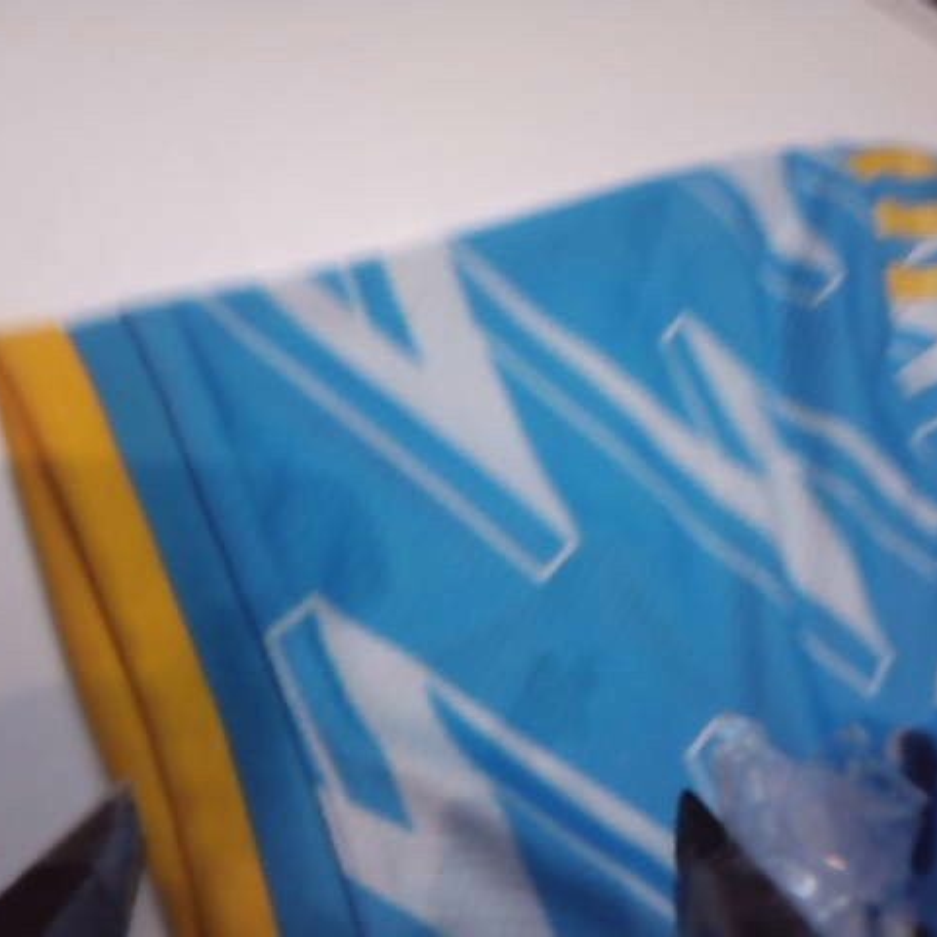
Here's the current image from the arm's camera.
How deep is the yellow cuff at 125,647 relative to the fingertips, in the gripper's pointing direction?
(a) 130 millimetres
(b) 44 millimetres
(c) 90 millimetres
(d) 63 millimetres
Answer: (b)
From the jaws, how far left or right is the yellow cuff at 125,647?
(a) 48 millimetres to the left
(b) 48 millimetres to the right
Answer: (a)
